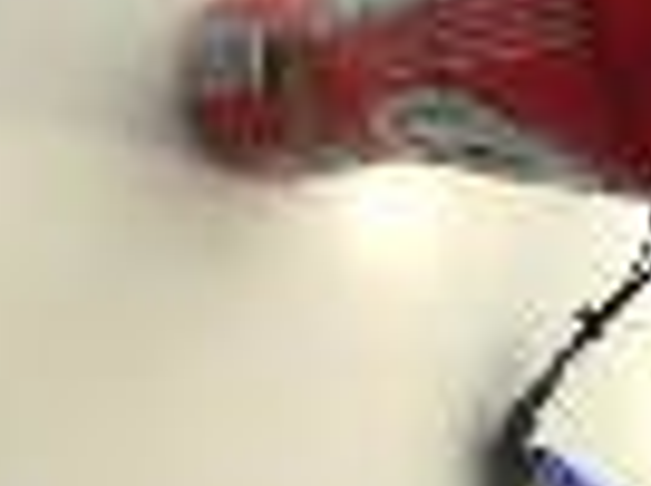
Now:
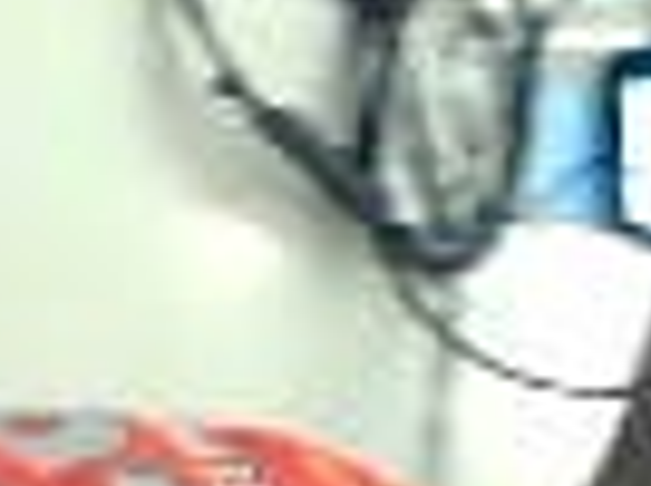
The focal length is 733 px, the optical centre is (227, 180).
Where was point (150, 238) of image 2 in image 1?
out of view
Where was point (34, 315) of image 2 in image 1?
out of view
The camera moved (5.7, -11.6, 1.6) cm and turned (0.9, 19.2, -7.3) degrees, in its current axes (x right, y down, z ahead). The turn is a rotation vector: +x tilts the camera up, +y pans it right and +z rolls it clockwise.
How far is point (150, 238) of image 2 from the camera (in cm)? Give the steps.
Same point in image 1: out of view, so can't triangulate
Depth: about 29.8 cm
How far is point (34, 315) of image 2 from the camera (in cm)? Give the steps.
Same point in image 1: out of view, so can't triangulate
Depth: about 26.4 cm
